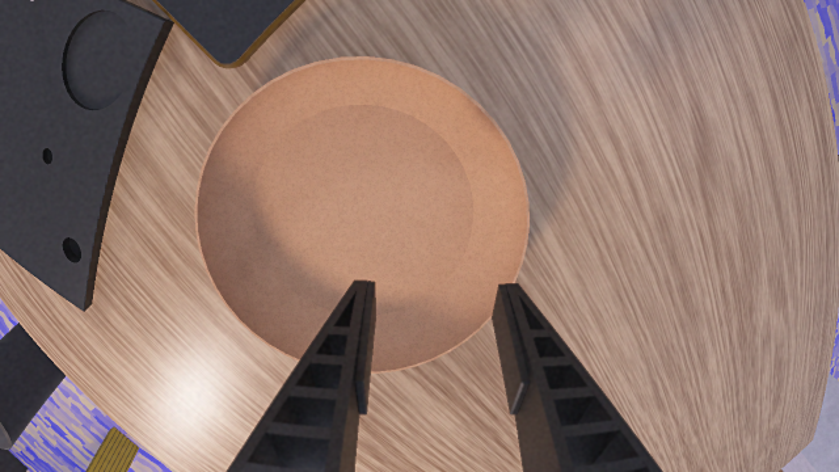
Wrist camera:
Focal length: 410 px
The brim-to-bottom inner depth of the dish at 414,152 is 24 millimetres.
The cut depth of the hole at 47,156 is 4 millimetres.
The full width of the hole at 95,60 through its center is 49 millimetres.
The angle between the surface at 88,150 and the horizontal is 0°.
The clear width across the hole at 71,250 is 16 millimetres.
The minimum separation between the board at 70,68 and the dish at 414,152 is 55 millimetres.
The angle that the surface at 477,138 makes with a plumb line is 45°.
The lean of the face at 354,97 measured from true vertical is 59°.
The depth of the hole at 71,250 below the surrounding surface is 7 millimetres.
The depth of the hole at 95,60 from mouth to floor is 3 millimetres.
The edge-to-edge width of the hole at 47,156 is 9 millimetres.
